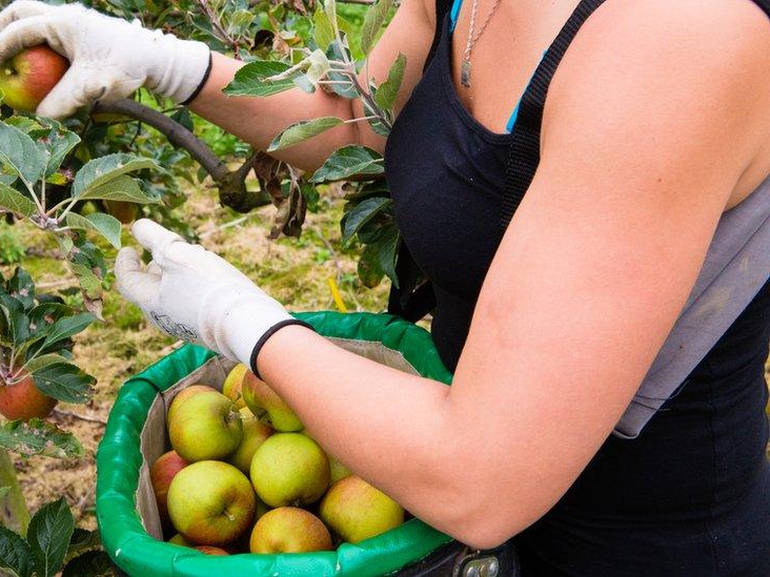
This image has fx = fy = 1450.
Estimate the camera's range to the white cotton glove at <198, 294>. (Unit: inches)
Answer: Approx. 47.7 in.
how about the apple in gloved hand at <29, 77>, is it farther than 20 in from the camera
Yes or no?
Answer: Yes.
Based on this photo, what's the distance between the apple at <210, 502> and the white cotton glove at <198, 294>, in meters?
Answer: Approx. 0.177 m.
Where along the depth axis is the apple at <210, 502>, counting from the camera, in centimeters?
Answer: Approx. 122.2 cm.
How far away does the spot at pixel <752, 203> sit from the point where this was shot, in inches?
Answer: Approx. 39.5 in.
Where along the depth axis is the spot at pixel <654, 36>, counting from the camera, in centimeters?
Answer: Approx. 92.5 cm.
